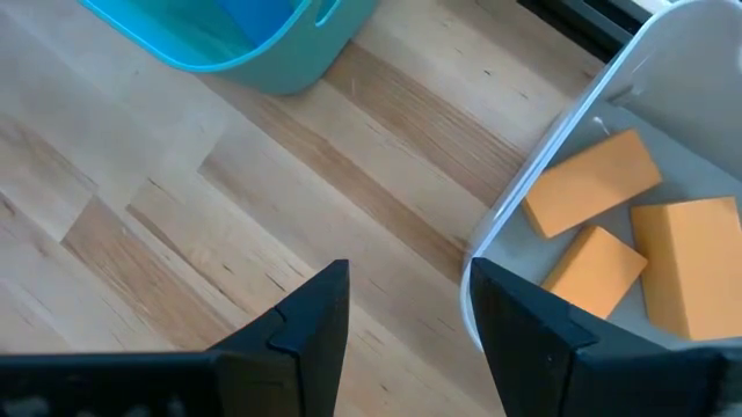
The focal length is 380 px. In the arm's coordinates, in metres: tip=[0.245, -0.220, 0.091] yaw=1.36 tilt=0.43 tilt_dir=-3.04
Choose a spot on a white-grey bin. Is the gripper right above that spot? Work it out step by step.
White-grey bin: pixel (666, 92)
Going straight down, the gripper lands at: (420, 252)
Gap right in the picture: about 0.111 m
Gap up in the picture: about 0.076 m
Picture right, in the arm's axes = (cos(yaw), sin(yaw)) = (cos(1.36), sin(1.36)) = (0.209, 0.978)
Picture up, in the arm's axes = (-sin(yaw), cos(yaw)) = (-0.978, 0.209)
Move = gap right * picture right + gap up * picture up = 0.111 * (0.209, 0.978) + 0.076 * (-0.978, 0.209) = (-0.051, 0.124) m
New position = tip + move = (0.245, -0.220) + (-0.051, 0.124) = (0.194, -0.096) m
Length of the move = sqrt((-0.051)^2 + 0.124^2) = 0.134 m
Lined up (within 0.02 m)? 0.134 >= 0.02, so no
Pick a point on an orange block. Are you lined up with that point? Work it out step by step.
Orange block: pixel (594, 276)
Going straight down, the gripper lands at: (420, 252)
Gap right in the picture: about 0.085 m
Gap up in the picture: about -0.009 m
Picture right, in the arm's axes = (cos(yaw), sin(yaw)) = (cos(1.36), sin(1.36)) = (0.209, 0.978)
Picture up, in the arm's axes = (-sin(yaw), cos(yaw)) = (-0.978, 0.209)
Move = gap right * picture right + gap up * picture up = 0.085 * (0.209, 0.978) + (-0.009) * (-0.978, 0.209) = (0.027, 0.081) m
New position = tip + move = (0.245, -0.220) + (0.027, 0.081) = (0.272, -0.139) m
Length of the move = sqrt(0.027^2 + 0.081^2) = 0.085 m
Lined up (within 0.02 m)? 0.085 >= 0.02, so no
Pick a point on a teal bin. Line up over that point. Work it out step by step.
Teal bin: pixel (194, 35)
Going straight down, the gripper lands at: (420, 252)
Gap right in the picture: about -0.133 m
Gap up in the picture: about 0.126 m
Picture right, in the arm's axes = (cos(yaw), sin(yaw)) = (cos(1.36), sin(1.36)) = (0.209, 0.978)
Picture up, in the arm's axes = (-sin(yaw), cos(yaw)) = (-0.978, 0.209)
Move = gap right * picture right + gap up * picture up = -0.133 * (0.209, 0.978) + 0.126 * (-0.978, 0.209) = (-0.151, -0.104) m
New position = tip + move = (0.245, -0.220) + (-0.151, -0.104) = (0.094, -0.324) m
Length of the move = sqrt((-0.151)^2 + (-0.104)^2) = 0.183 m
Lined up before moving (within 0.02 m)? 0.183 >= 0.02, so no
